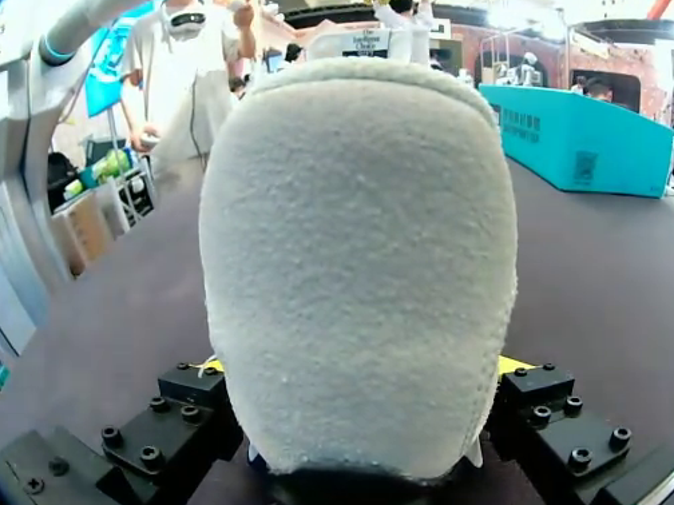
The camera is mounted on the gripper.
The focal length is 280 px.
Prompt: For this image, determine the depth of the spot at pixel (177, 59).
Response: 27.8 in

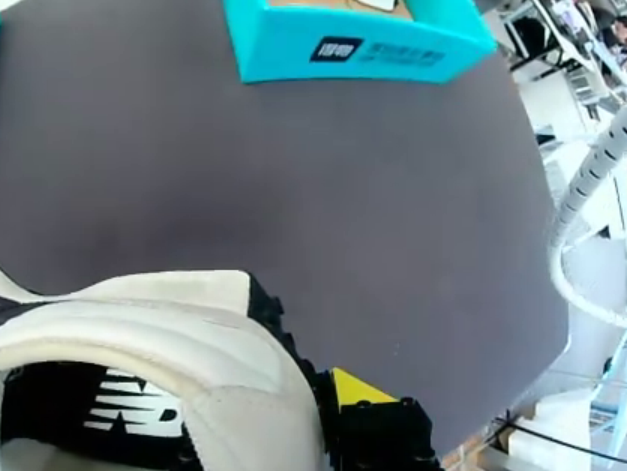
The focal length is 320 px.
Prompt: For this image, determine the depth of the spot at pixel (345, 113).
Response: 16.3 in

